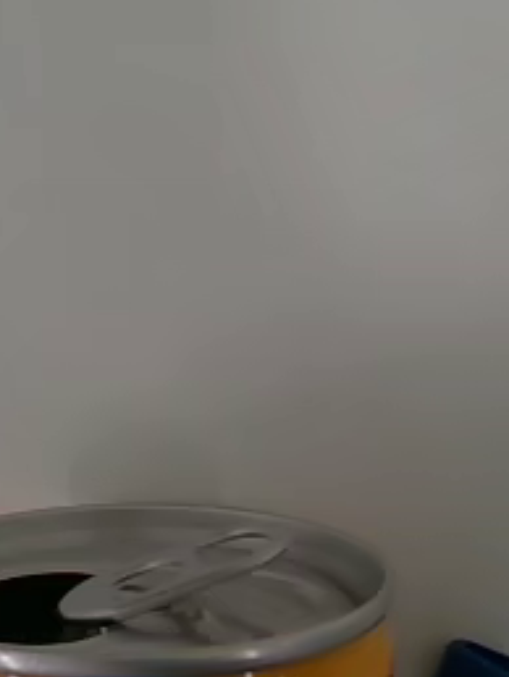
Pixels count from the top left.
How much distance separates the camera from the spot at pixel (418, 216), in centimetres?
12.7 cm
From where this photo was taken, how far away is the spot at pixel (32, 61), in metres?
0.124 m
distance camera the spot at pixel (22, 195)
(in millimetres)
125 mm
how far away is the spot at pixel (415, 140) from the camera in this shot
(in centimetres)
12.6 cm
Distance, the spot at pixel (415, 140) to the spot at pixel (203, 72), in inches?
1.0 in
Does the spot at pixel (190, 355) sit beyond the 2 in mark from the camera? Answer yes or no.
yes
